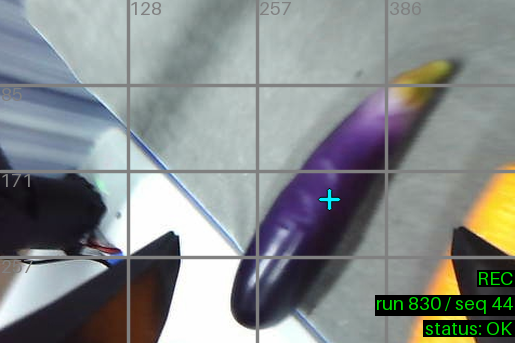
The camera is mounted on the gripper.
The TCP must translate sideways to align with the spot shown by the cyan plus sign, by 0.3 inches right.
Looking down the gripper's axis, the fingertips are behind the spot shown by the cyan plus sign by 5.8 inches.
